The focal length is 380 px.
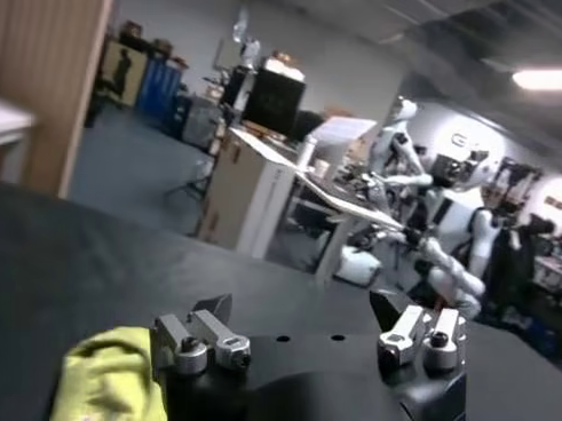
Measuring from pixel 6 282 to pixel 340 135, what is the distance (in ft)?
8.268

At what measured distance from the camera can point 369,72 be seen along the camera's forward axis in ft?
22.475

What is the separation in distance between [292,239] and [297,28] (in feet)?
17.290

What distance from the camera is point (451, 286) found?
6.287ft

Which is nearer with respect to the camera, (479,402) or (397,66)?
(479,402)

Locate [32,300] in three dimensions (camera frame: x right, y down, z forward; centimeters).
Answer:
(-22.8, 8.2, 34.7)

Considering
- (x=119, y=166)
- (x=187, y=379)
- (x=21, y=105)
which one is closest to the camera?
(x=187, y=379)

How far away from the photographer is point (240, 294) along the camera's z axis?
0.506m

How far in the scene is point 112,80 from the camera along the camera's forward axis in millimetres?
7022

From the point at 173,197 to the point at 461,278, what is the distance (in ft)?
7.982

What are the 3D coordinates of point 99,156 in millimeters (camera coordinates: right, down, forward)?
(-1746, -521, 3634)

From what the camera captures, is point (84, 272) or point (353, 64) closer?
point (84, 272)

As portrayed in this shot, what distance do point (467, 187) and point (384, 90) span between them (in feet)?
17.151

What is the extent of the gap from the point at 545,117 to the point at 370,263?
14.130ft

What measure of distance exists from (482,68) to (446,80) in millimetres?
537

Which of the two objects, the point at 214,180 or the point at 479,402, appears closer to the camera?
the point at 479,402

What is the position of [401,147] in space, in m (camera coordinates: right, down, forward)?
(0.916, -0.482, 2.844)

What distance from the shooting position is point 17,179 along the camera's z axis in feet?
3.437

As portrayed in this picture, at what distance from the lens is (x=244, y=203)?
1311 millimetres

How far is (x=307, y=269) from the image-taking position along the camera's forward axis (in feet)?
9.627

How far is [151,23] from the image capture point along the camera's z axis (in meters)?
7.078

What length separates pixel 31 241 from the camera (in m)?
0.431

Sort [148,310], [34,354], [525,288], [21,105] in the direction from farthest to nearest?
[525,288], [21,105], [148,310], [34,354]
